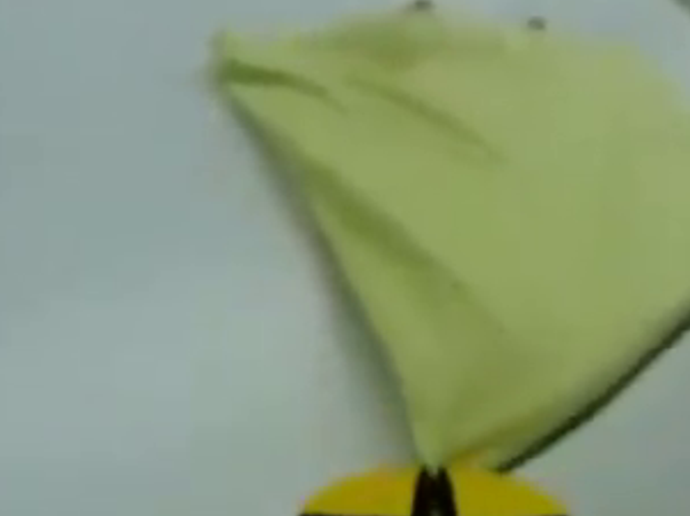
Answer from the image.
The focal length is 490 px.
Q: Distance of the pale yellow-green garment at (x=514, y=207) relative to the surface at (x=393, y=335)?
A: 80 mm.
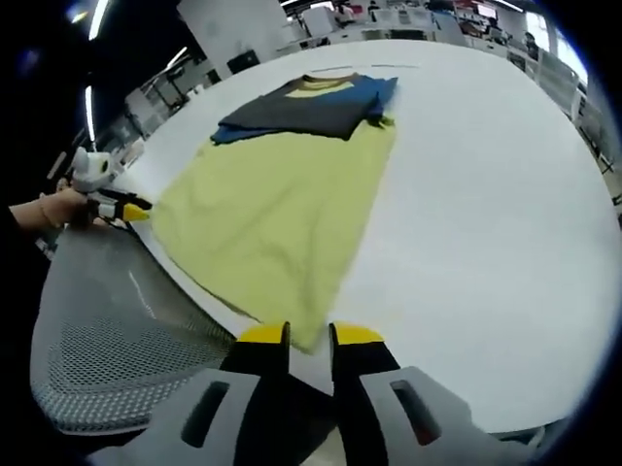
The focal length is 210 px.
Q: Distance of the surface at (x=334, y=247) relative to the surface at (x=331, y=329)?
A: 61 mm.
